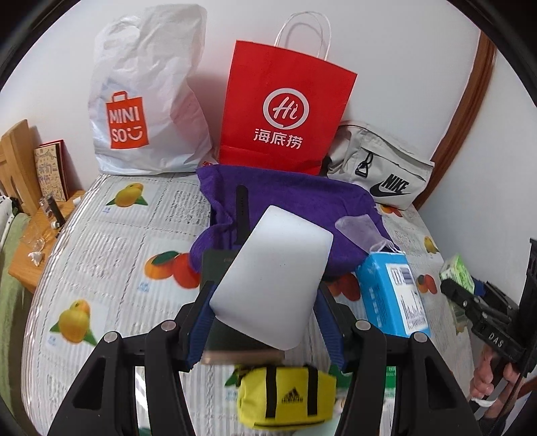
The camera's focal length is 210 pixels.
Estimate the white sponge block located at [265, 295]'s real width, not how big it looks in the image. about 1.9 inches
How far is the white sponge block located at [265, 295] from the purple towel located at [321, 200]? about 14.1 inches
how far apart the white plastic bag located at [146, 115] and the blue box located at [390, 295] about 17.5 inches
